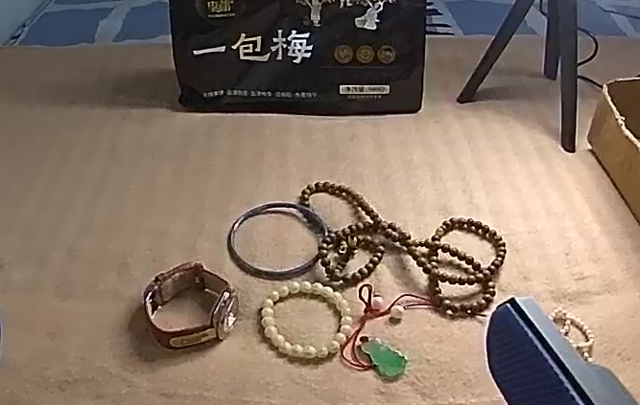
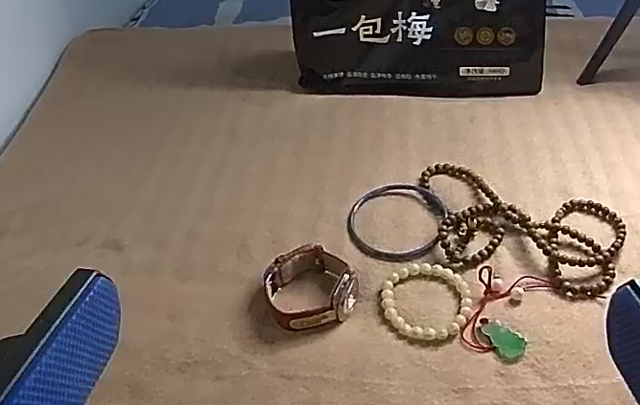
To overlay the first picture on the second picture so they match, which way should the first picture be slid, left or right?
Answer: right
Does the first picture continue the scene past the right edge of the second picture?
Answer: yes
